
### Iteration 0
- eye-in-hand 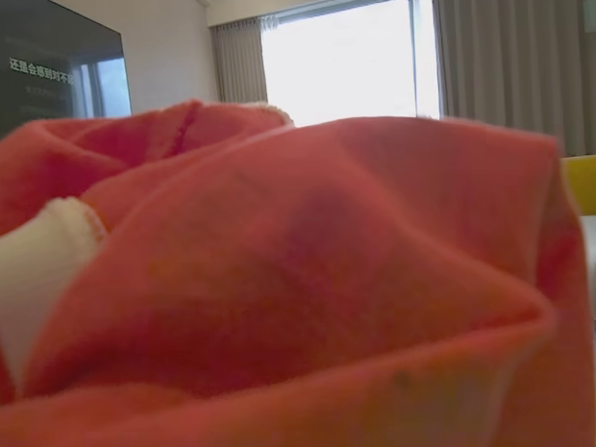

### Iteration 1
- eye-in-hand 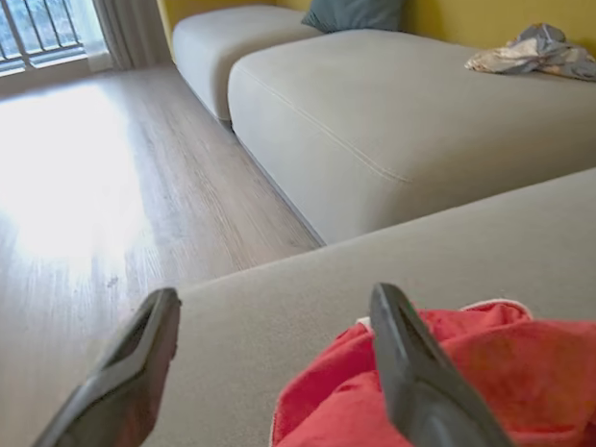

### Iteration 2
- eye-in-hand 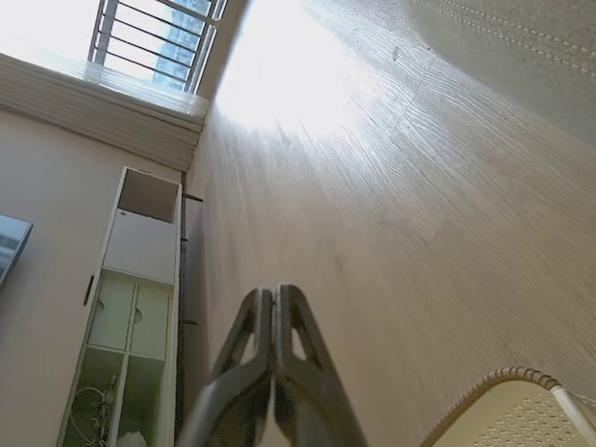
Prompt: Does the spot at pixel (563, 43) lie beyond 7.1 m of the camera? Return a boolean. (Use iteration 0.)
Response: false

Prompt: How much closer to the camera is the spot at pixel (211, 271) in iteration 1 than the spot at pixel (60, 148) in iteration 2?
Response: 1.96 m

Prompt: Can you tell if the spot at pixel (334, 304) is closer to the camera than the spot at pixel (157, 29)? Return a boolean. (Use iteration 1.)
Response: true

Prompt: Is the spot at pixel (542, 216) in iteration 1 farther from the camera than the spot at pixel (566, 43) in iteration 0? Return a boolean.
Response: false

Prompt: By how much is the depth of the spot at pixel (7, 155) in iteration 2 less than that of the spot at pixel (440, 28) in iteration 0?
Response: 0.55 m

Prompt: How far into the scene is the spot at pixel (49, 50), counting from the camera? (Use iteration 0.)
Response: 1.84 m

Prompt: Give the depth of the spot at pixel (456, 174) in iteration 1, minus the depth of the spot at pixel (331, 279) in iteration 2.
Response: -0.40 m

